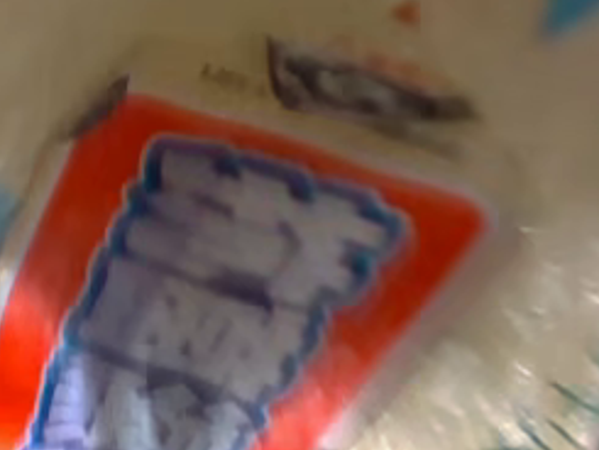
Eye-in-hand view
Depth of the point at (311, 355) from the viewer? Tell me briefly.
Approximately 9.2 cm.

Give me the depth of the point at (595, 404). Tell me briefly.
It's 9.4 cm away.

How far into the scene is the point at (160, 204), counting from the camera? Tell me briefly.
I'd estimate 8.1 cm.

